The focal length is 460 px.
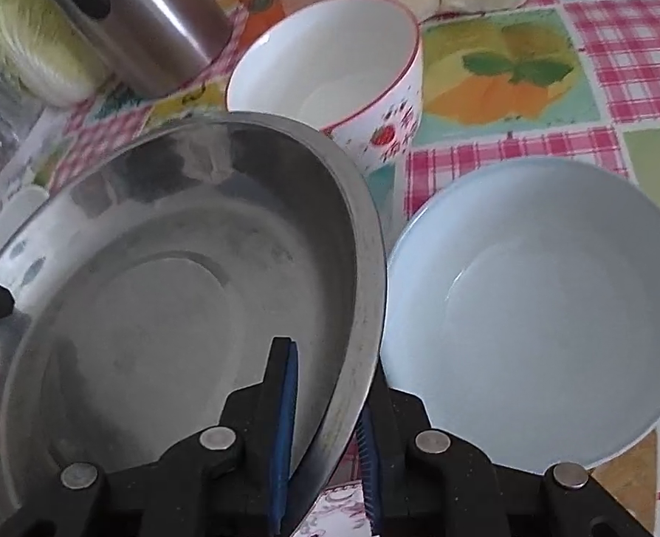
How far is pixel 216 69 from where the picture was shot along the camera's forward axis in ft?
1.244

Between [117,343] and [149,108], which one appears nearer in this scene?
[117,343]

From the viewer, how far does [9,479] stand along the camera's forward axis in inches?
6.25

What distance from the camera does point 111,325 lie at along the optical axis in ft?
0.649

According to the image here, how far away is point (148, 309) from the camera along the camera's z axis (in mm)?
193

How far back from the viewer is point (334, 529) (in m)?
0.167

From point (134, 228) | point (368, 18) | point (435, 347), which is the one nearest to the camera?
point (435, 347)

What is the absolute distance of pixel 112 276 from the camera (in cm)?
21.4

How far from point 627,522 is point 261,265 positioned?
153 millimetres

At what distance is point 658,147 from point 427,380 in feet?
0.580

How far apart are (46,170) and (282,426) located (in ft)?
1.592

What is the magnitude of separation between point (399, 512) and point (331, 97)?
262mm

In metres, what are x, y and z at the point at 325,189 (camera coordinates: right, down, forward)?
(-0.002, -0.028, 0.157)

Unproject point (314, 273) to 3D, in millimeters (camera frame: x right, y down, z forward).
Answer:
(-6, 2, 165)

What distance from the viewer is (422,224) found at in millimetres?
164

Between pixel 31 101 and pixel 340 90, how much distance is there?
0.473 meters

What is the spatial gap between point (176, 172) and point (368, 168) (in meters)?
0.103

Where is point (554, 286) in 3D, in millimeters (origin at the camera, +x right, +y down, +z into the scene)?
(88, 8, 162)

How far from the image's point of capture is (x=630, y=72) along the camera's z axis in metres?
0.210

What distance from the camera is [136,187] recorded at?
0.221 m

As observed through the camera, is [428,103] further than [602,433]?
Yes

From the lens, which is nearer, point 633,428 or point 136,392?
point 633,428

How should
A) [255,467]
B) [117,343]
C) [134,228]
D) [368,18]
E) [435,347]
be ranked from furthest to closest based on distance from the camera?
[368,18] > [134,228] > [117,343] > [435,347] > [255,467]
